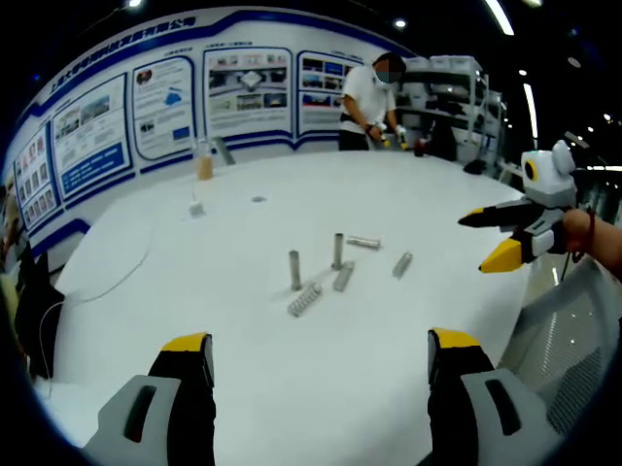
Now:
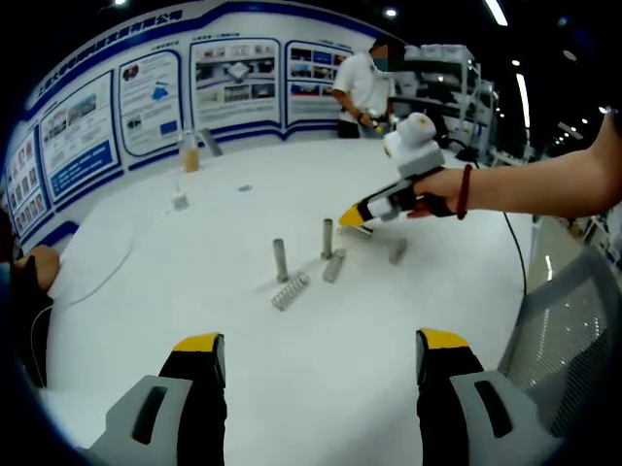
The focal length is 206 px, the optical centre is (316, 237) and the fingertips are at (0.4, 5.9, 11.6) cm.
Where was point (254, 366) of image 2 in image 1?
[268, 368]
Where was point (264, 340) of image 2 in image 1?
[279, 344]
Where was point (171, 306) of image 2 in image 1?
[186, 309]
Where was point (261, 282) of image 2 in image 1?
[276, 291]
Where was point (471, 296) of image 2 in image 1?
[472, 305]
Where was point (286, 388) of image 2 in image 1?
[298, 389]
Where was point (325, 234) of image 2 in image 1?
[335, 247]
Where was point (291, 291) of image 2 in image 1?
[306, 299]
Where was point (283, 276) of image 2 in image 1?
[296, 285]
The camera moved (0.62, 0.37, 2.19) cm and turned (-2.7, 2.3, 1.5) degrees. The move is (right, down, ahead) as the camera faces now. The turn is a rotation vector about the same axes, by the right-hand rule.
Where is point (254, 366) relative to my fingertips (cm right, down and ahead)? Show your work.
Match in image 1: (268, 368)
Lens distortion: too large to triangulate
Depth ≈ 15.8 cm
Right of the camera ≈ -5.8 cm
Down from the camera ≈ 11.9 cm
From the fingertips = (right, down, depth) - fingertips = (-5.8, 11.9, 15.8) - (0.4, 5.9, 11.6) = (-6.2, 6.0, 4.2) cm
Between the fingers? no
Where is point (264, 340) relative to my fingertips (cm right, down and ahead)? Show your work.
Match in image 1: (279, 344)
Lens distortion: too large to triangulate
Depth ≈ 18.3 cm
Right of the camera ≈ -5.1 cm
Down from the camera ≈ 10.2 cm
From the fingertips = (right, down, depth) - fingertips = (-5.1, 10.2, 18.3) - (0.4, 5.9, 11.6) = (-5.5, 4.3, 6.7) cm
Between the fingers? no
